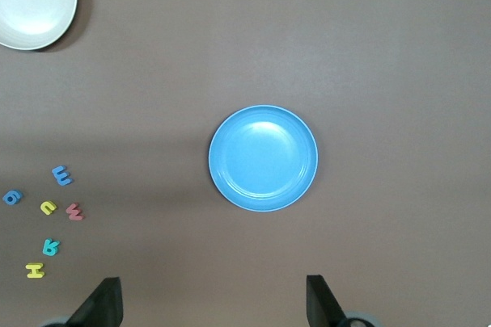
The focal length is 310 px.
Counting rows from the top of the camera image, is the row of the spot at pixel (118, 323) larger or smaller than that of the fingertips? larger
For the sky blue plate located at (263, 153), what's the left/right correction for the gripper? 6.6 cm to the right
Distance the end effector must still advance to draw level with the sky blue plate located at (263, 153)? 42.8 cm
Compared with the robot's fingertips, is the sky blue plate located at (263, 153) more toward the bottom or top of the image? top
